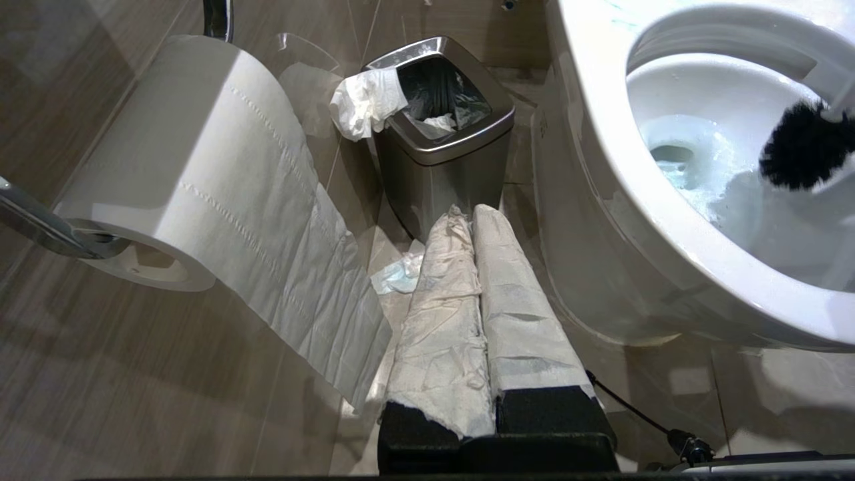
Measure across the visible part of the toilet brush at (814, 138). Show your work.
Physical size ≈ 9.4 cm
Edges: (797, 103), (832, 174)
Size in pixels = √((832 − 797)² + (174 − 103)²) = 79 px
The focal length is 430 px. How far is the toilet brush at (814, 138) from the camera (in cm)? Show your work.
Depth = focal length × physical size / size in pixels = 430 × 9.4 / 79 = 51.2 cm
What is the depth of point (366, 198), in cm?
79.5
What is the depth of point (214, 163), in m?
0.178
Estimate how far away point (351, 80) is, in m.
0.627
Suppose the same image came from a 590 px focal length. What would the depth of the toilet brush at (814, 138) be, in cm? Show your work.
Depth = focal length × physical size / size in pixels = 590 × 9.4 / 79 = 70.2 cm
